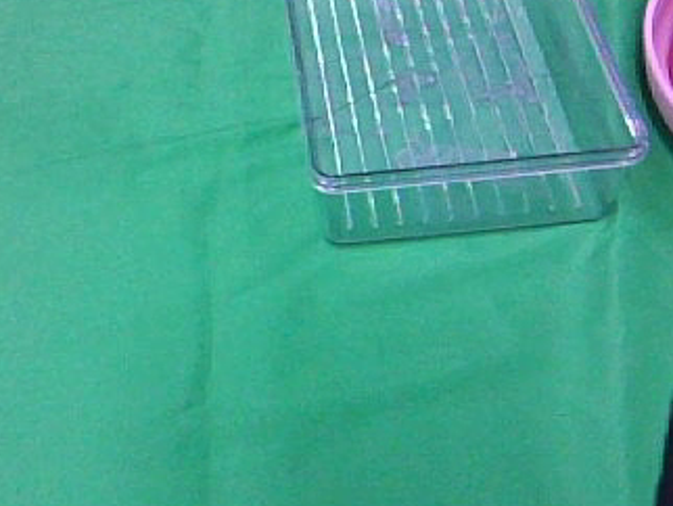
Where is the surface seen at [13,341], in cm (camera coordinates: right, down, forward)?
(-13.2, 3.6, 41.5)

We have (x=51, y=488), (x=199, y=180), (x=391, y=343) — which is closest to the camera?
(x=51, y=488)

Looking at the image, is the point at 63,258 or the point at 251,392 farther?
the point at 63,258

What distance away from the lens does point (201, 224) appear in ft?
1.48

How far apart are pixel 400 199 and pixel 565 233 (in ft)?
0.25

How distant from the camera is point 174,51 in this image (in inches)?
20.22

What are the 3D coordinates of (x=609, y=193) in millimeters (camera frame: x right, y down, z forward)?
(112, -25, 437)

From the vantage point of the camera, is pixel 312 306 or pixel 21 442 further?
pixel 312 306

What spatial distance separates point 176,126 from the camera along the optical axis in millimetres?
483

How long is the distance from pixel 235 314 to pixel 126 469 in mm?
77

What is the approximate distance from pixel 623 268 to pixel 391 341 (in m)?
0.10

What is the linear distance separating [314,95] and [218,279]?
0.12 meters

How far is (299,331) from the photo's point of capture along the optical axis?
0.42 m

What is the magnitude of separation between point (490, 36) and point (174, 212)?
7.31 inches

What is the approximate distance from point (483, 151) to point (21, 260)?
8.34 inches

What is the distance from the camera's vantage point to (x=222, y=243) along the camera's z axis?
0.44 meters

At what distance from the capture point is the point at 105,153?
47.4 cm

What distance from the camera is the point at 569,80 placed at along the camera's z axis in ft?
1.58

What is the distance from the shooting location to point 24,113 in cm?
48.9

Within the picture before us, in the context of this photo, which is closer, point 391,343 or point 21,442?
point 21,442

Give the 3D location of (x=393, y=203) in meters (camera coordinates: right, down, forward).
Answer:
(0.023, -0.020, 0.424)

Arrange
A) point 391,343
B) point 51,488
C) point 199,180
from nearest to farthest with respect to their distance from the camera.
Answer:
point 51,488
point 391,343
point 199,180

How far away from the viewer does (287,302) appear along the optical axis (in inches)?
16.80
